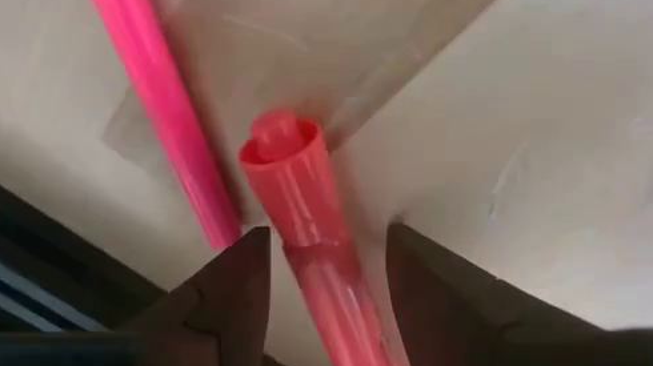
> Let me know the depth of the pink marker at (303, 193). (in cm) A rough figure will do. Tell me briefly.
9 centimetres, roughly.
> How far is pixel (81, 322) beyond pixel (631, 95) as seen from the camera, in cm? A rough figure will do. Answer in a sentence.
My estimate is 3 centimetres.
> Given 20 centimetres, is pixel (443, 218) nearer the camera than that?
yes
> Please compute the straight-line distance between pixel (631, 95) and the pink marker at (303, 193). (in cm) A rough figure will do. Tell me briefly.
About 7 centimetres.
> How far is pixel (516, 103) located from pixel (81, 322), in cm? A rough figure will do. Tell me briefly.
Looks like 13 centimetres.
> Roughly how far is pixel (119, 322) from pixel (12, 314) in the actual scene, in cm? A rough figure will do. Tell me briefly.
Roughly 3 centimetres in a straight line.
> Depth of pixel (119, 322) from the viewer, in cm? A rough figure will do. Tell me briefly.
Looks like 12 centimetres.
> Say the depth of pixel (516, 103). (in cm) A rough figure will do. Tell me briefly.
Looks like 9 centimetres.
